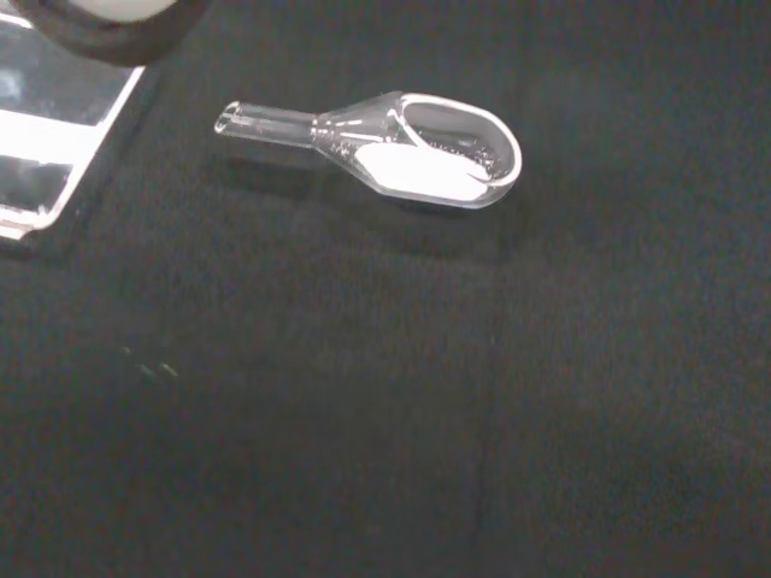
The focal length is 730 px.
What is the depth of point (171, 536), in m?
0.200
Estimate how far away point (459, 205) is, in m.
0.264
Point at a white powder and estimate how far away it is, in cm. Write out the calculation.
Position in the image: (417, 172)
Edges: (358, 160), (479, 180)
Apparent size = √((479 - 358)² + (180 - 160)²) = 123 px
Actual size ≈ 4.4 cm
Depth = focal length · actual size / apparent size = 730 · 4.4 / 123 = 26.1 cm
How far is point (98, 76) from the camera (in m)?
0.276
